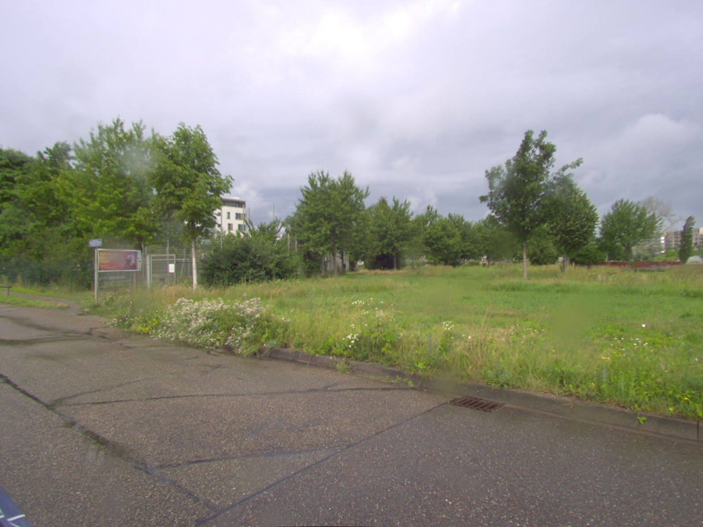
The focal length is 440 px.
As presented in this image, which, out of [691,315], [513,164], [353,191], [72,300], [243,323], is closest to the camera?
[243,323]

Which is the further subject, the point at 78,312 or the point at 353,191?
the point at 353,191

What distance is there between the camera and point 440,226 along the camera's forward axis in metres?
68.3

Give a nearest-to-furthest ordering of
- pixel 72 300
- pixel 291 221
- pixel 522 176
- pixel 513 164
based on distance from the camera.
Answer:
pixel 72 300 < pixel 522 176 < pixel 513 164 < pixel 291 221

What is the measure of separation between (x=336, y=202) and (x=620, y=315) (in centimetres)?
2571

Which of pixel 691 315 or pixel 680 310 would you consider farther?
pixel 680 310

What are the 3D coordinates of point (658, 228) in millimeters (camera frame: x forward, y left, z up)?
(47336, -31827, 3526)

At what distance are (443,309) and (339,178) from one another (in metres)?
25.9

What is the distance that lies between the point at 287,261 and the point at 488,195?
45.9 ft

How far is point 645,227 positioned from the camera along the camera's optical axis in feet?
150

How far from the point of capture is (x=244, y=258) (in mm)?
19790

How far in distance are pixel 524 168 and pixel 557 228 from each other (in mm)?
14028

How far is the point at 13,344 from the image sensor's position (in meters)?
8.32

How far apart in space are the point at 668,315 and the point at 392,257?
159 feet

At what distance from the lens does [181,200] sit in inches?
684

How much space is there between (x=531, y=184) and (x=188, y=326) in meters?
23.1

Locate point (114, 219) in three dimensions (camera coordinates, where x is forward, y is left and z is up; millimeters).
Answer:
(22240, 12409, 2210)

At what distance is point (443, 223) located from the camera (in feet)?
223

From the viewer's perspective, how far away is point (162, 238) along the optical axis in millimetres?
27464

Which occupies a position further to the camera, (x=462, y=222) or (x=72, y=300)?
(x=462, y=222)

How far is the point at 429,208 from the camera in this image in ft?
229

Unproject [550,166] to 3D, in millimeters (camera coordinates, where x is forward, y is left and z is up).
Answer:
(28488, -12548, 5982)

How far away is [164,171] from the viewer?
632 inches
